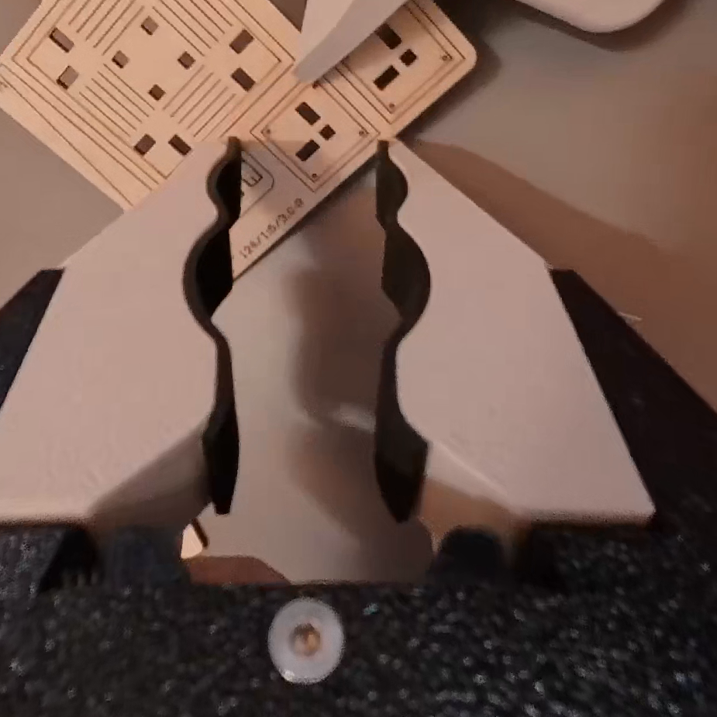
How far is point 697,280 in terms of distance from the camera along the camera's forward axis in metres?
0.154

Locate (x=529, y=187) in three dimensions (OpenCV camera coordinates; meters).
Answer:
(0.043, -0.044, 0.155)

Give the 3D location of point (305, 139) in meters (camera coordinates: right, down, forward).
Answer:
(-0.013, -0.054, 0.145)

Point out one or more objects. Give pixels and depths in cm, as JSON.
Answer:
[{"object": "grey table", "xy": [695, 273], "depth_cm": 15.4}]

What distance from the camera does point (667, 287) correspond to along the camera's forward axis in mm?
156

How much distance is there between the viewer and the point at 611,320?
9.1cm

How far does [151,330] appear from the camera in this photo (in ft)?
0.275

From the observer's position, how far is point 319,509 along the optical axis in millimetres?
179

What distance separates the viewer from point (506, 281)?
3.74 inches

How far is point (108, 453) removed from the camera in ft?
0.232

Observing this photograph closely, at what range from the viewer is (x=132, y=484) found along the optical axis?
0.069 m
